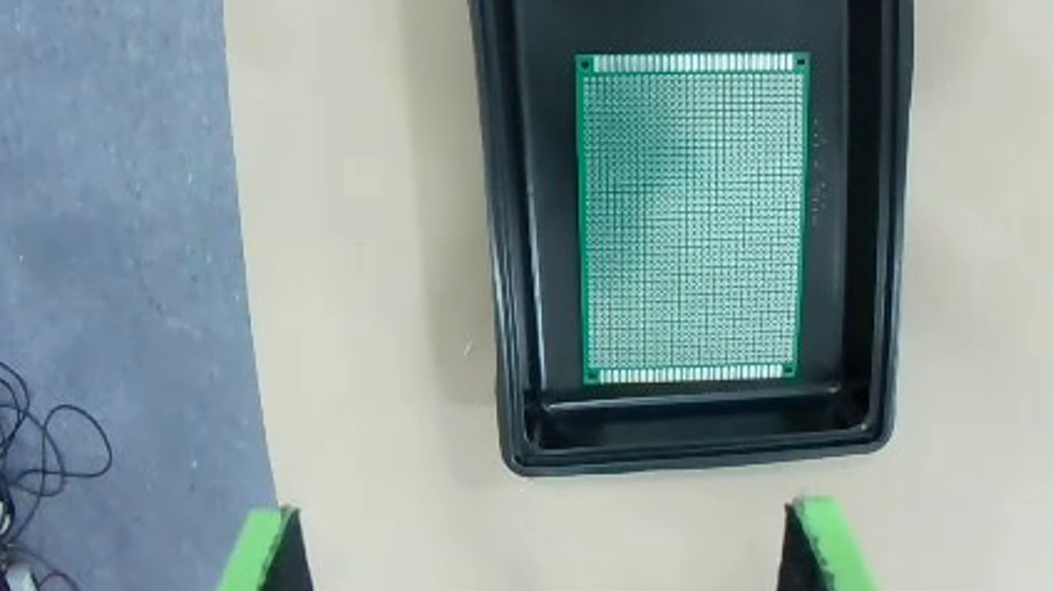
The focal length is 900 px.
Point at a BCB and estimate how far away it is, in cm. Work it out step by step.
Location: (694, 217)
Edge pixels: (694, 53), (694, 381)
Apparent size = 381 - 53 = 328 px
Physical size: about 11.9 cm
Distance = focal length * physical size / apparent size = 900 * 11.9 / 328 = 32.7 cm
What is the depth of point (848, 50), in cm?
28.9
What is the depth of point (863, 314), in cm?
30.1
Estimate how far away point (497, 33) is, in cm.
26.9
